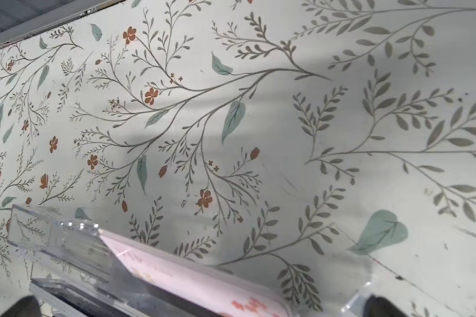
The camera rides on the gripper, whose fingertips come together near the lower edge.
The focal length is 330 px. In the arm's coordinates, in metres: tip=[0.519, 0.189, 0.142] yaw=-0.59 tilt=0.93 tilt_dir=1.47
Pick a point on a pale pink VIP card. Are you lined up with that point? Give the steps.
Pale pink VIP card: pixel (236, 299)
Going straight down, the gripper lands at: (237, 304)
Offset right in the image ≈ -0.001 m
Offset up in the image ≈ 0.001 m
Image right, in the arm's axes = (cos(yaw), sin(yaw)) = (cos(-0.59), sin(-0.59)) = (0.831, -0.556)
Image up, in the arm's axes = (-sin(yaw), cos(yaw)) = (0.556, 0.831)
Move = offset right × image right + offset up × image up = -0.001 × (0.831, -0.556) + 0.001 × (0.556, 0.831) = (0.000, 0.001) m
Target = tip + move = (0.519, 0.189) + (0.000, 0.001) = (0.519, 0.190) m
Length of the move = √(0.000² + 0.001²) = 0.001 m
Lined up (within 0.02 m)? 0.001 < 0.02, so yes
